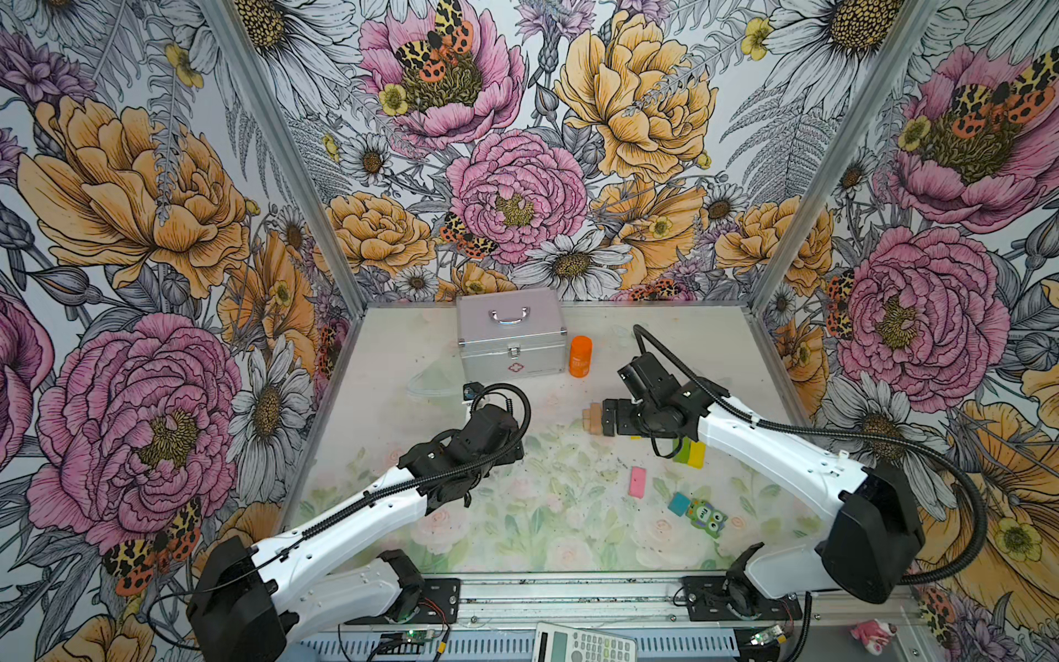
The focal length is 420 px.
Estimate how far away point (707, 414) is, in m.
0.557
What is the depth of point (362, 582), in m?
0.589
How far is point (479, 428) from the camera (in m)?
0.597
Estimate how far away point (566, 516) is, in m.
0.858
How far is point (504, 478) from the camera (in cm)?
90.7
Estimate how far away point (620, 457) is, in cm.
93.1
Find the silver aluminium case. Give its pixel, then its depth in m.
(515, 333), 0.964 m
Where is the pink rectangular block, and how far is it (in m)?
(637, 478), 0.905 m
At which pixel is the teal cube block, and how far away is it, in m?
(678, 503), 0.869 m
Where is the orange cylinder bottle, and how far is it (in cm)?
(580, 347), 102.4 cm
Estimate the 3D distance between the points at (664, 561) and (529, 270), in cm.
78.4
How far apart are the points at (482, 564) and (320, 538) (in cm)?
42.8
